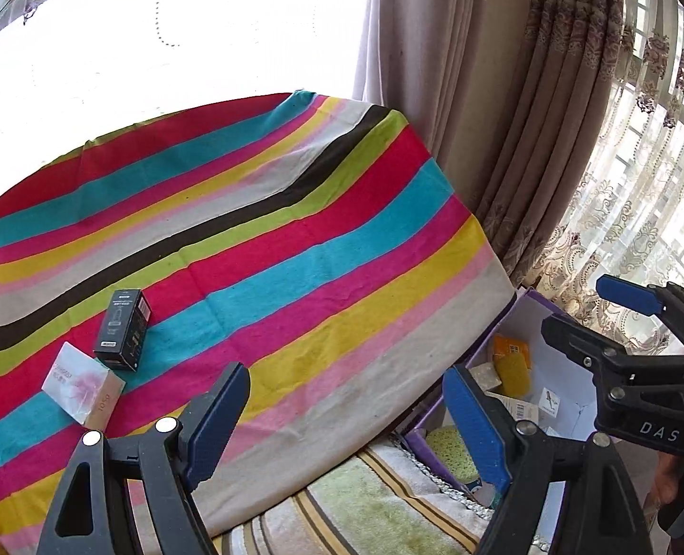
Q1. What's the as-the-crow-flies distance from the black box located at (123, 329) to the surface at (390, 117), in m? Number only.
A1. 0.477

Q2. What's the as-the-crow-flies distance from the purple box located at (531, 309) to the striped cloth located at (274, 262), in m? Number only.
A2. 0.386

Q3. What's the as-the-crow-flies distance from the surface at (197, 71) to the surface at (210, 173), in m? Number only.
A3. 0.233

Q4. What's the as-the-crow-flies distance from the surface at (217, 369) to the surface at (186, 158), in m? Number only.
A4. 0.442

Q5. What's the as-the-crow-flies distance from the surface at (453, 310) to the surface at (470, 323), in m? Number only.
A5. 0.027

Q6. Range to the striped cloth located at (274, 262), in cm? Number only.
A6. 36.7

